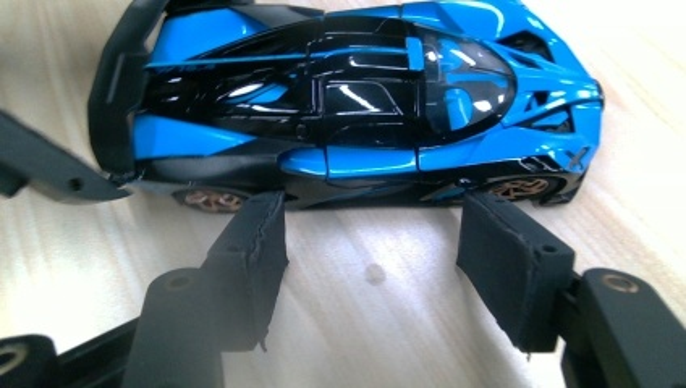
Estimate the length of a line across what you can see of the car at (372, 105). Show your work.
Real span: about 13.6 cm
Opposite edges: (89, 105), (602, 105)
Apparent span = 602 - 89 = 513 px
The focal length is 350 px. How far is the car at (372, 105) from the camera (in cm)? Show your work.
Distance from the camera = focal length * real span / apparent span = 350 * 13.6 / 513 = 9.3 cm
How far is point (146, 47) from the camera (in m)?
0.092
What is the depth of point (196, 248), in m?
0.113
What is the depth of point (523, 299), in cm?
6.8
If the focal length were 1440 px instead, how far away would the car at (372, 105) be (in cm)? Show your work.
Distance from the camera = focal length * real span / apparent span = 1440 * 13.6 / 513 = 38.2 cm
